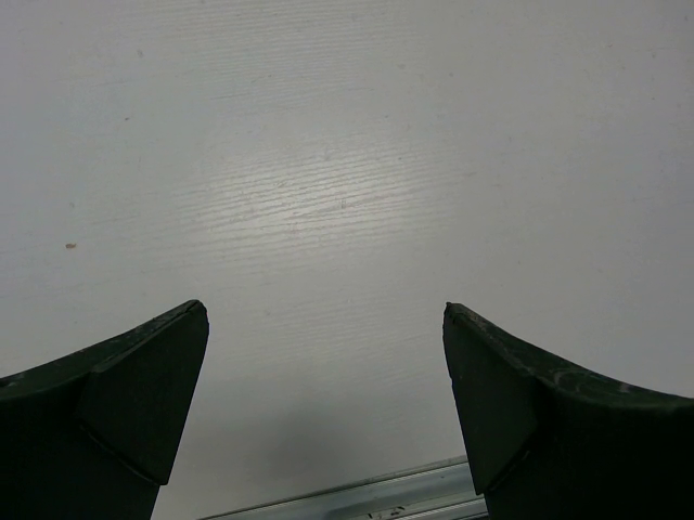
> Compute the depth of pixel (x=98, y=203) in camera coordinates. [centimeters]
30.8 cm.
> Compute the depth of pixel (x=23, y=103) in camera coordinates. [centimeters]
30.9 cm.
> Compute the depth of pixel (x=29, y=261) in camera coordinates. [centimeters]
30.1 cm.
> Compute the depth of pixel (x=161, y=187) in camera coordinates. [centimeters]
31.3 cm.
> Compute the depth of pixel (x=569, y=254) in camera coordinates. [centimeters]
33.7 cm.
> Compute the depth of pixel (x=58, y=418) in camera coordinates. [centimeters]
7.3 cm.
